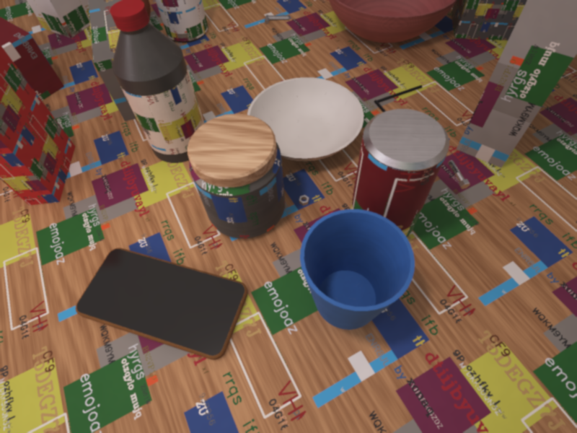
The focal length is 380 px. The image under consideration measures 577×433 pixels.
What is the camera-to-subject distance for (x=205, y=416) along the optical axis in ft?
0.981

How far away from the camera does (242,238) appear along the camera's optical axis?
0.380m

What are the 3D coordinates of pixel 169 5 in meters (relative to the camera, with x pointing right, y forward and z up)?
(-0.170, 0.533, 0.300)

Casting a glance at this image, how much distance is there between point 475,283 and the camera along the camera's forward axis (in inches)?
13.78

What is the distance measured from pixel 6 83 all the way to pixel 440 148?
1.304ft

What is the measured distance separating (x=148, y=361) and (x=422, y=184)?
273 mm

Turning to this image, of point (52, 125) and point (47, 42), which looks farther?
point (47, 42)

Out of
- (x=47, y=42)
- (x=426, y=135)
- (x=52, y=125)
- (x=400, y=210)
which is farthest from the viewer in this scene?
(x=47, y=42)

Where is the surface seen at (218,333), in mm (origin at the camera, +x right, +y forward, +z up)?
(-61, 327, -102)

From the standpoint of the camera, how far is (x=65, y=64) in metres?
0.566

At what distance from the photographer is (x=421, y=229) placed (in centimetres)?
38.4

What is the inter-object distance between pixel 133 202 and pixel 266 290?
0.186m

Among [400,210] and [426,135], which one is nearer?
[426,135]

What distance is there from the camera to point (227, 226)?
0.365m

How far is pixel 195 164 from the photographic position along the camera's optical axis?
31.4 centimetres

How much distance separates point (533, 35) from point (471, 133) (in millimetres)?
116

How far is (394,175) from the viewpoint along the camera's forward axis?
0.284 metres

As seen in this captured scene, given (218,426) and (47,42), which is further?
(47,42)

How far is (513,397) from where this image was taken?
0.297 m

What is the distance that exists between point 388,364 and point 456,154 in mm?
257

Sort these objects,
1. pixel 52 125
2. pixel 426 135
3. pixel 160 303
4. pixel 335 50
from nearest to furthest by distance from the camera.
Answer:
pixel 426 135
pixel 160 303
pixel 52 125
pixel 335 50

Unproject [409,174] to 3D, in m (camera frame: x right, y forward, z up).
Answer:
(0.090, 0.280, 0.032)

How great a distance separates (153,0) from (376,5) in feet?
1.264
